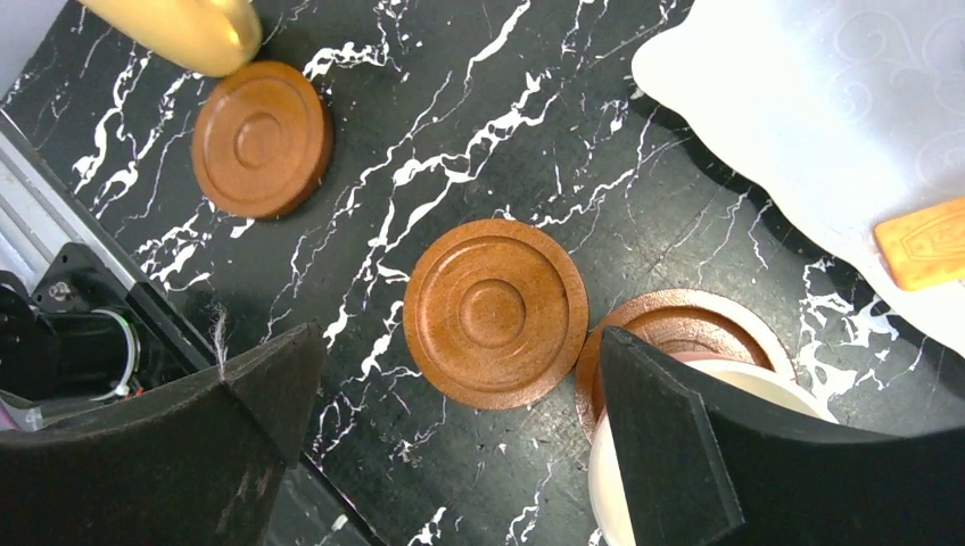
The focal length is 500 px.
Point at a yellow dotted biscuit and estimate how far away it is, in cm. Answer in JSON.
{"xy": [920, 238], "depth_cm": 22.0}
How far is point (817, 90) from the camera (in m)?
0.253
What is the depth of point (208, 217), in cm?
35.7
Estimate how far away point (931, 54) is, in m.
0.241
